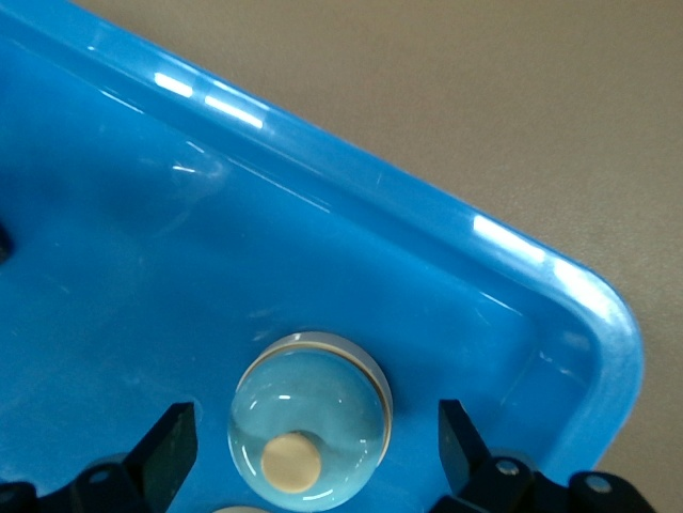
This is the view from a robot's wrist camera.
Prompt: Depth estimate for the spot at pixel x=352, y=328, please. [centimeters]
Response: 16.8

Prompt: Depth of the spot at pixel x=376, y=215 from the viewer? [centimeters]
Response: 14.7

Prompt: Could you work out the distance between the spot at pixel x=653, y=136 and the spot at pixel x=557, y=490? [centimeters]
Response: 12.7

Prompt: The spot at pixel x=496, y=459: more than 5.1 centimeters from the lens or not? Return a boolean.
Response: True

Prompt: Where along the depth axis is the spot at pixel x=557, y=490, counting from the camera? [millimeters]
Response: 102

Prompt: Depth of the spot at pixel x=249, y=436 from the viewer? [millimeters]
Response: 139

